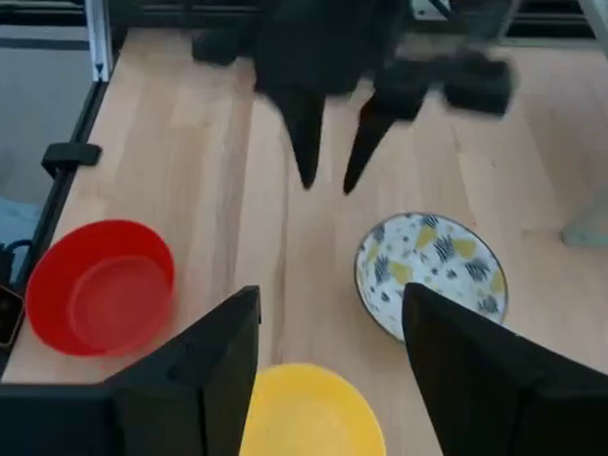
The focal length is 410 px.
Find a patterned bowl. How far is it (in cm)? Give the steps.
Pixel: (419, 248)
Edges: (357, 286), (495, 259)
Size in pixels = sqrt((495 - 357)^2 + (286 - 259)^2) = 141 px
Physical size ≈ 12.0 cm
Depth = focal length * physical size / size in pixels = 410 * 12.0 / 141 = 34.9 cm
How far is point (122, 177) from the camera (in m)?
0.438
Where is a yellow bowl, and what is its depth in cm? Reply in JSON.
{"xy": [309, 416], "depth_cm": 31.8}
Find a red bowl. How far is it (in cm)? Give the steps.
Pixel: (99, 298)
Edges: (100, 222), (100, 355)
Size in pixels = 355 - 222 = 133 px
Physical size ≈ 11.4 cm
Depth = focal length * physical size / size in pixels = 410 * 11.4 / 133 = 35.1 cm
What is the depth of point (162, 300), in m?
0.369
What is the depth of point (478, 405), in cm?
7.0
